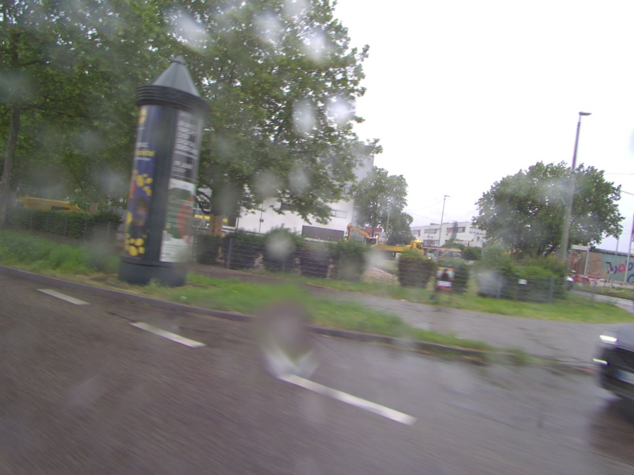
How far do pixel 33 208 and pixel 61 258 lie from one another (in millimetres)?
25317

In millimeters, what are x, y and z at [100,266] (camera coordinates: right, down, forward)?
(-5471, 704, 10002)

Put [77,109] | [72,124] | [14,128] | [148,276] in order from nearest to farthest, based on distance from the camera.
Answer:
[148,276] < [77,109] < [14,128] < [72,124]

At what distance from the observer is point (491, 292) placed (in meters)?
18.3

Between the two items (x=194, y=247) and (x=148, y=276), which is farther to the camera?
(x=194, y=247)

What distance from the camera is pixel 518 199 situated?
69.1 metres

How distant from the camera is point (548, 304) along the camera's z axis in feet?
57.3

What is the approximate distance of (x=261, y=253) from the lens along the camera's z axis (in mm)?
18128

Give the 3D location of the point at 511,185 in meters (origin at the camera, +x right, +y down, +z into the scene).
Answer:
(37.63, -9.69, 75.13)

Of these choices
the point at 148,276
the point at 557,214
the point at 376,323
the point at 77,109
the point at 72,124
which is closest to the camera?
the point at 376,323

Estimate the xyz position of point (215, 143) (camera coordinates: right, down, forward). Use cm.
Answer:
(-372, -334, 1453)

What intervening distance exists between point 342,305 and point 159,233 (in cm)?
441

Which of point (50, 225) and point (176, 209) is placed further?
point (50, 225)

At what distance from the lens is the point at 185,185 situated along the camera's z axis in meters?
9.34

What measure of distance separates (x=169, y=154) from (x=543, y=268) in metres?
19.3

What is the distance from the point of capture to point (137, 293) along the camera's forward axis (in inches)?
311

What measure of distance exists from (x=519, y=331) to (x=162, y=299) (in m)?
8.65

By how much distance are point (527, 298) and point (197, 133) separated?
16.5 metres

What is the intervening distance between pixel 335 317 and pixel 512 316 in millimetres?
7481

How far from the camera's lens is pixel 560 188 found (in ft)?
222

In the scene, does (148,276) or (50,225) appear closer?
(148,276)

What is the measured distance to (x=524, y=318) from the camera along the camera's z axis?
12.5 meters

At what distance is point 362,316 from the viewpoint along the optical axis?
24.4ft
